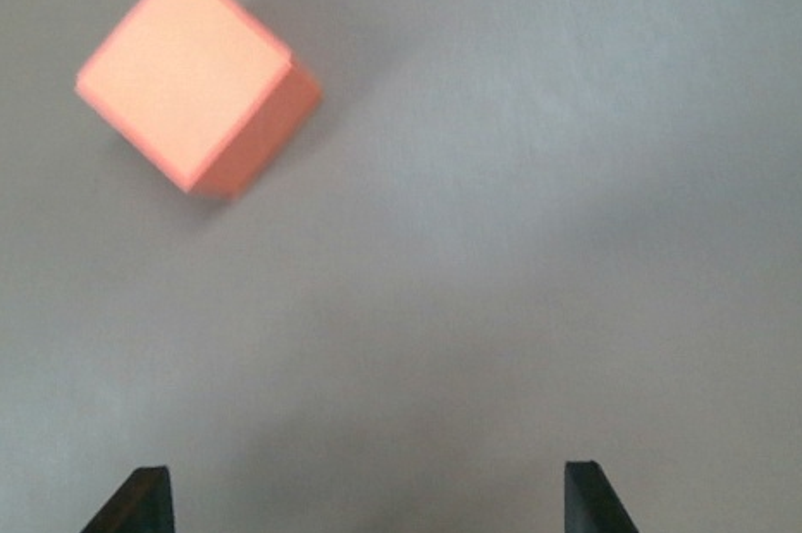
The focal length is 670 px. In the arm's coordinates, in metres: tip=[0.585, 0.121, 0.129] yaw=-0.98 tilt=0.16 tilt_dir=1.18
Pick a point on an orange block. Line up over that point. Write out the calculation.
Orange block: pixel (191, 79)
Going straight down, the gripper lands at: (414, 368)
Error right in the image: about -0.076 m
Error up in the image: about 0.116 m
Image right, in the arm's axes = (cos(yaw), sin(yaw)) = (cos(-0.98), sin(-0.98)) = (0.557, -0.830)
Image up, in the arm's axes = (-sin(yaw), cos(yaw)) = (0.830, 0.557)
Move = error right * image right + error up * image up = -0.076 * (0.557, -0.830) + 0.116 * (0.830, 0.557) = (0.054, 0.128) m
New position = tip + move = (0.585, 0.121) + (0.054, 0.128) = (0.639, 0.249) m
Length of the move = sqrt(0.054^2 + 0.128^2) = 0.139 m
Lined up before moving (within 0.02 m)? 0.139 >= 0.02, so no
